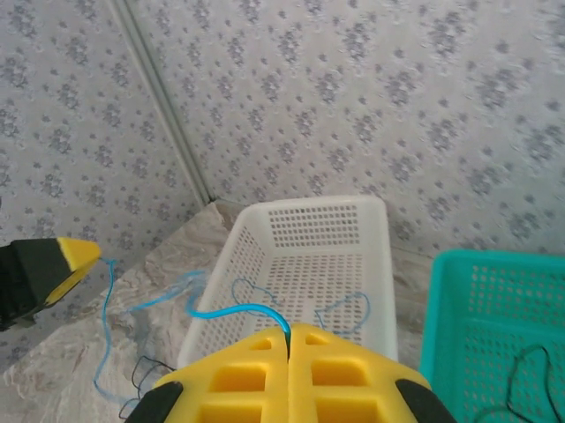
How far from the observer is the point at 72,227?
27.76 inches

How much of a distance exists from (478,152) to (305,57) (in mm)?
286

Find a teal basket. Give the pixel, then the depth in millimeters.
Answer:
(494, 307), 467 millimeters

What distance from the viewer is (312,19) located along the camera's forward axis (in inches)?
19.15

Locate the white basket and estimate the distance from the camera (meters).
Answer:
(305, 204), 0.632 meters

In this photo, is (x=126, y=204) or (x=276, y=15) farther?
(x=126, y=204)

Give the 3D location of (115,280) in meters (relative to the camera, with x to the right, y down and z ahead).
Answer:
(-0.393, 0.161, 0.799)

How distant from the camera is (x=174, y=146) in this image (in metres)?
0.853

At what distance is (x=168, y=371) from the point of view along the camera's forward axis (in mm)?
538

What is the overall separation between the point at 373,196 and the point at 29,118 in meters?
0.628

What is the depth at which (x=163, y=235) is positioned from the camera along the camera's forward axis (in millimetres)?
888

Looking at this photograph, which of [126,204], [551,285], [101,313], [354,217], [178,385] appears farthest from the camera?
[126,204]

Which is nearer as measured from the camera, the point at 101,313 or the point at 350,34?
the point at 350,34

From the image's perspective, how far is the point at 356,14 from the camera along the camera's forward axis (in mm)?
447

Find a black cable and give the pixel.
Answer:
(509, 389)

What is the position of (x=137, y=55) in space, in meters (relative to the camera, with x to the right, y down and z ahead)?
(-0.312, -0.334, 0.730)

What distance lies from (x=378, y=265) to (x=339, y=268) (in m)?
0.109

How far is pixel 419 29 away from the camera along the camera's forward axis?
414 mm

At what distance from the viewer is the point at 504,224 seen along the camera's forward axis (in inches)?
19.58

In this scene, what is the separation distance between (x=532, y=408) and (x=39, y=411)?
68.6cm

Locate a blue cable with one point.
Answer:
[229, 309]
